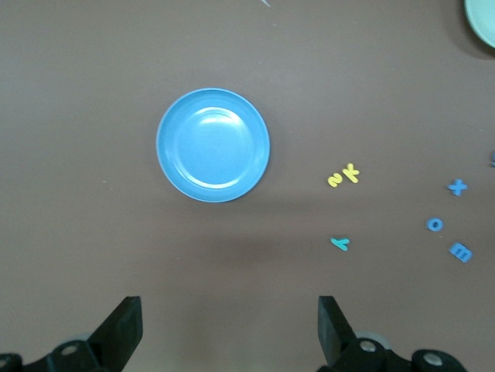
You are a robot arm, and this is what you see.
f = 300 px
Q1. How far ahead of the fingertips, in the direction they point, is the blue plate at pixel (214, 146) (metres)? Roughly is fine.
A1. 0.39m

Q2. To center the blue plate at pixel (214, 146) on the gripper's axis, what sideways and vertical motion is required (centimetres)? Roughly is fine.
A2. left by 5cm, then up by 11cm

